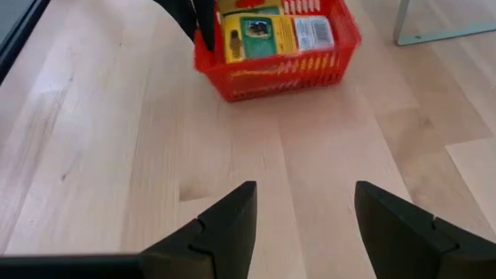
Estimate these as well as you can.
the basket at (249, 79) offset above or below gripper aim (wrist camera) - up: 0.7 inches
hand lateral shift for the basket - left: 1.7 inches
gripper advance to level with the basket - 7.3 inches
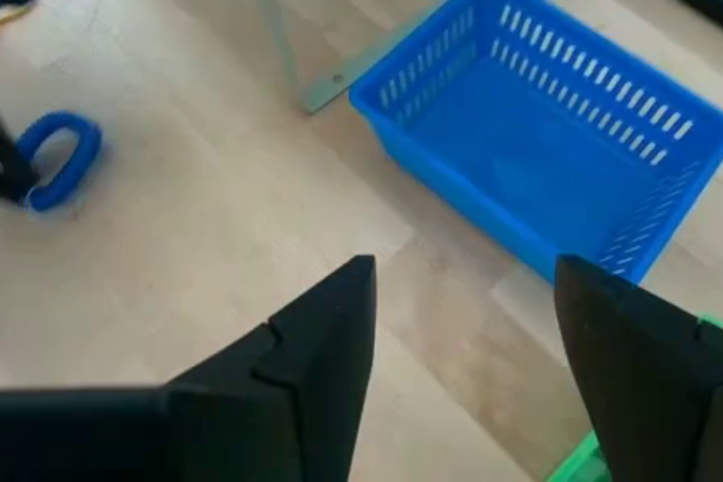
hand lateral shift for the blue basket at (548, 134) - right: 2.4 inches
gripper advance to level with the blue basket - 7.8 inches
